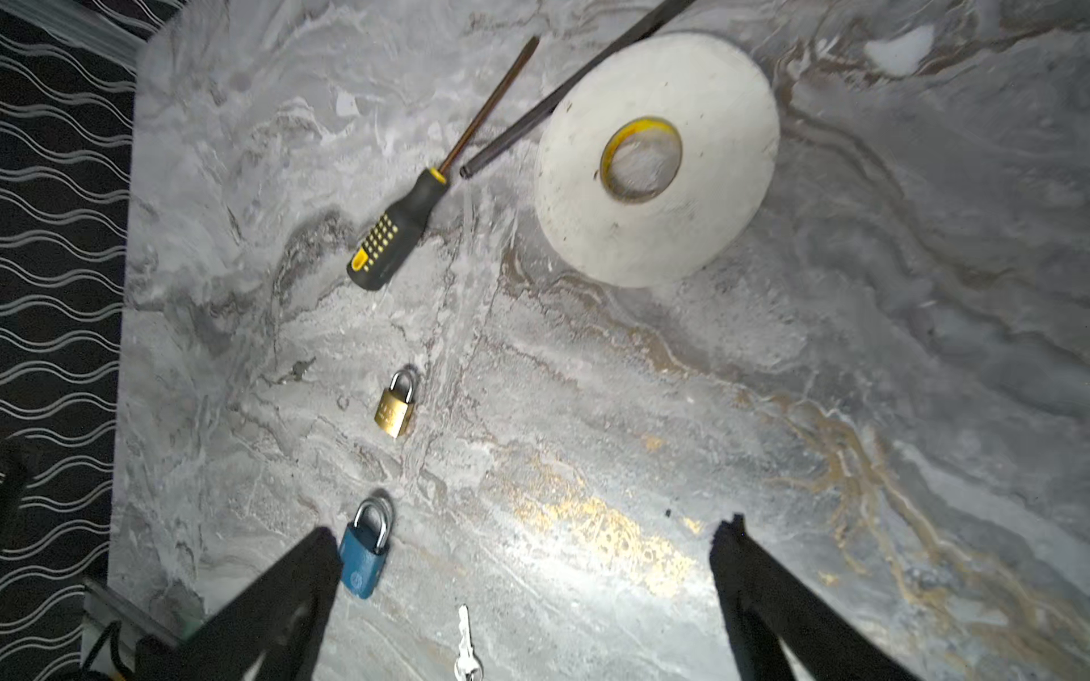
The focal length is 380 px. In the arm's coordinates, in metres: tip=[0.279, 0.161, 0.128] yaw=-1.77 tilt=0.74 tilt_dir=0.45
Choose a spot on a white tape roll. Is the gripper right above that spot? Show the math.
White tape roll: at (683, 81)
Spot straight below the gripper: (631, 455)
Error right in the image: about 0.034 m
Error up in the image: about 0.173 m
Image right, in the arm's axes = (cos(yaw), sin(yaw)) = (cos(-1.77), sin(-1.77)) = (-0.198, -0.980)
Image up, in the arm's axes = (-sin(yaw), cos(yaw)) = (0.980, -0.198)
Move = error right * image right + error up * image up = 0.034 * (-0.198, -0.980) + 0.173 * (0.980, -0.198) = (0.163, -0.068) m
Target = tip + move = (0.279, 0.161) + (0.163, -0.068) = (0.442, 0.093) m
Length of the move = sqrt(0.163^2 + (-0.068)^2) = 0.177 m
Lined up (within 0.02 m)? 0.177 >= 0.02, so no
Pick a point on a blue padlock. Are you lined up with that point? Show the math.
Blue padlock: at (361, 545)
Spot straight below the gripper: (631, 455)
Error right in the image: about -0.187 m
Error up in the image: about -0.071 m
Image right, in the arm's axes = (cos(yaw), sin(yaw)) = (cos(-1.77), sin(-1.77)) = (-0.198, -0.980)
Image up, in the arm's axes = (-sin(yaw), cos(yaw)) = (0.980, -0.198)
Move = error right * image right + error up * image up = -0.187 * (-0.198, -0.980) + (-0.071) * (0.980, -0.198) = (-0.033, 0.197) m
Target = tip + move = (0.279, 0.161) + (-0.033, 0.197) = (0.246, 0.358) m
Length of the move = sqrt((-0.033)^2 + 0.197^2) = 0.200 m
Lined up (within 0.02 m)? 0.200 >= 0.02, so no
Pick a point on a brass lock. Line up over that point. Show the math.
Brass lock: at (395, 405)
Spot straight below the gripper: (631, 455)
Error right in the image: about -0.158 m
Error up in the image: about 0.020 m
Image right, in the arm's axes = (cos(yaw), sin(yaw)) = (cos(-1.77), sin(-1.77)) = (-0.198, -0.980)
Image up, in the arm's axes = (-sin(yaw), cos(yaw)) = (0.980, -0.198)
Move = error right * image right + error up * image up = -0.158 * (-0.198, -0.980) + 0.020 * (0.980, -0.198) = (0.051, 0.151) m
Target = tip + move = (0.279, 0.161) + (0.051, 0.151) = (0.330, 0.312) m
Length of the move = sqrt(0.051^2 + 0.151^2) = 0.159 m
Already lined up (within 0.02 m)? 0.159 >= 0.02, so no
